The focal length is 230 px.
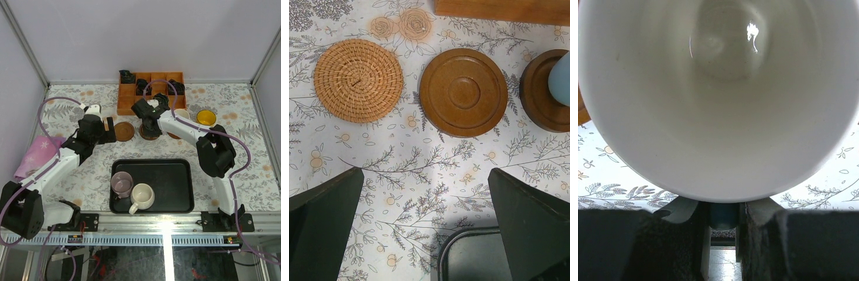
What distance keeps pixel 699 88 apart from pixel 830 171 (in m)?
0.148

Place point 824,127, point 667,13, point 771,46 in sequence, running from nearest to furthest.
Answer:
point 824,127, point 667,13, point 771,46

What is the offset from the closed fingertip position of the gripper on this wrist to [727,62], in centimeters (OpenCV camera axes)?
(0.2, -7.3, 0.7)

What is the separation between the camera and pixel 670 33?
12.5 centimetres

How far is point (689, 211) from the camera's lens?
0.077 m

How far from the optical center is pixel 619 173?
0.211 meters

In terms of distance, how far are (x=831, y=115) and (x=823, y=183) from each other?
149mm

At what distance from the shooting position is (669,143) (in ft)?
0.311

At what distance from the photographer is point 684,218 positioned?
6.9cm

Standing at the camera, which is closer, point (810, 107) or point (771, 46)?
point (810, 107)

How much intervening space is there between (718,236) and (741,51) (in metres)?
0.177

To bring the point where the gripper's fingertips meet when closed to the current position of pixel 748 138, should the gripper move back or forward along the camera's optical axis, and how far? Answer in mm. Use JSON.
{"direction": "back", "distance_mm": 47}

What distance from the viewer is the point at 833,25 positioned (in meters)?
0.081

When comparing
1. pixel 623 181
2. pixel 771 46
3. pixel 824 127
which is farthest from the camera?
pixel 623 181

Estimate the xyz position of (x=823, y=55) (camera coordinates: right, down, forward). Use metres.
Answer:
(0.043, -0.035, 0.092)

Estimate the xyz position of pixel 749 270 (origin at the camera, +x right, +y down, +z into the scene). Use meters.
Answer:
(0.009, 0.039, 0.068)

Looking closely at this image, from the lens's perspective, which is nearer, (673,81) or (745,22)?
(673,81)

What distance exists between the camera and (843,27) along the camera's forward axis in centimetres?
7.7

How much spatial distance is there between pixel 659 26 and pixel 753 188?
0.301ft

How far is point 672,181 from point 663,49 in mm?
74

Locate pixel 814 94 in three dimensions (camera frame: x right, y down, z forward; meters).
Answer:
(0.040, -0.019, 0.095)

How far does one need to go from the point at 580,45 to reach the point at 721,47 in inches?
3.60

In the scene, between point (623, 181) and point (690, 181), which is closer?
point (690, 181)

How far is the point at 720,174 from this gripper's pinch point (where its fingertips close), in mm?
60

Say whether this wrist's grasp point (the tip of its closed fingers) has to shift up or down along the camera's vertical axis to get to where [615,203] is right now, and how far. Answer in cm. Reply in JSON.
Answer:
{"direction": "down", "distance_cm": 4.1}

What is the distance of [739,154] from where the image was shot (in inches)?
3.76

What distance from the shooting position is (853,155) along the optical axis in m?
0.203
